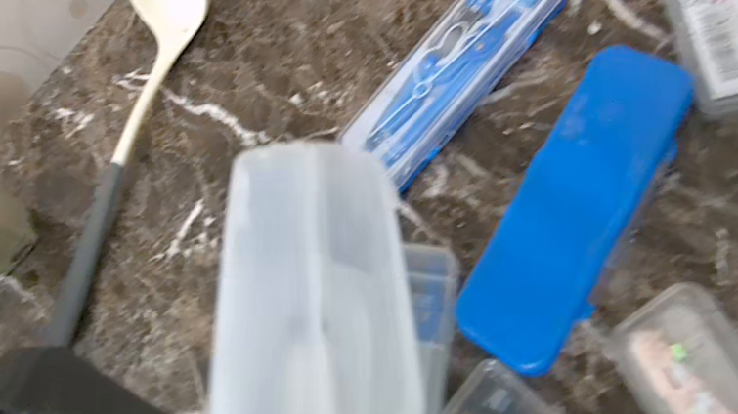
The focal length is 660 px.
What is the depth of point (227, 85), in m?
0.47
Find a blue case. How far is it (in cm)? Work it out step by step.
Pixel: (595, 167)
Edges: (495, 358), (657, 60)
Apparent size = √((657 − 495)² + (358 − 60)²) = 339 px
Actual size ≈ 15.8 cm
Depth = focal length × actual size ÷ apparent size = 660 × 15.8 ÷ 339 = 30.8 cm
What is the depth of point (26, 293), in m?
0.47
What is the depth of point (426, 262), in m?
0.34
